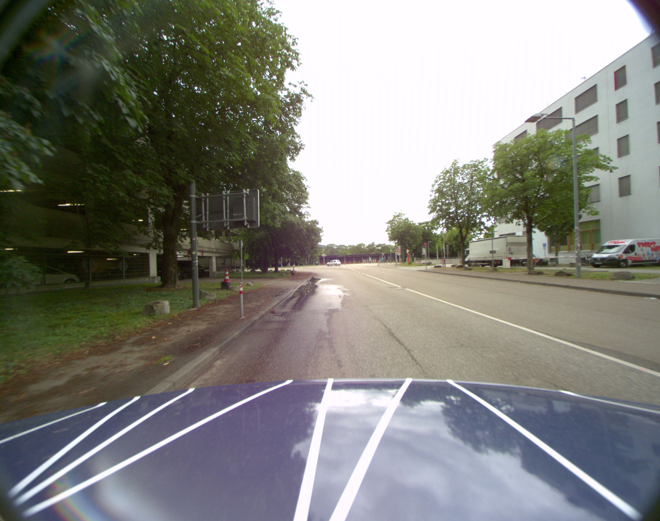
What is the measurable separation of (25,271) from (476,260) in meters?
35.7

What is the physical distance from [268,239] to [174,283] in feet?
55.2

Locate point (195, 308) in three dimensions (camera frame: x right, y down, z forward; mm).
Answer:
(-4471, 1484, 7617)

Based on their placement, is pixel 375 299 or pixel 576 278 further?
pixel 576 278

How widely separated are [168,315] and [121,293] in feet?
17.5

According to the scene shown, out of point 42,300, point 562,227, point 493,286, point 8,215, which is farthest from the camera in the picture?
point 562,227

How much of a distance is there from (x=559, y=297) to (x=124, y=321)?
13599mm

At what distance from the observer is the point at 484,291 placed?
9911 mm

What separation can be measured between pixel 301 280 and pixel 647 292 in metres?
19.4

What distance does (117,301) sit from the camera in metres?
8.56

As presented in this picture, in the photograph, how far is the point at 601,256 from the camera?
20.4m

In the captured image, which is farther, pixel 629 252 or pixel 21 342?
pixel 629 252

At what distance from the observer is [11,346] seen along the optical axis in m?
4.16

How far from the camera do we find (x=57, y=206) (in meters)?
13.7

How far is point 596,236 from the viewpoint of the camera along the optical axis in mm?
25686

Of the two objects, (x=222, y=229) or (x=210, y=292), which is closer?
(x=222, y=229)

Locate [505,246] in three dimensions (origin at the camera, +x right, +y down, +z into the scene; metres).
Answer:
(18.81, -1.82, 25.03)

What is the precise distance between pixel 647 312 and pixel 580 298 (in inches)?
80.8

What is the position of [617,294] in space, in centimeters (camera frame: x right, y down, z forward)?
(992, 110, 803)

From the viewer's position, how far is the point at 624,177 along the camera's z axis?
22834 millimetres

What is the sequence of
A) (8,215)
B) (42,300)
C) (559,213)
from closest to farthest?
(8,215), (42,300), (559,213)

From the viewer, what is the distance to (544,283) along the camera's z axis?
429 inches

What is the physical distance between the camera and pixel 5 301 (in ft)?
26.7
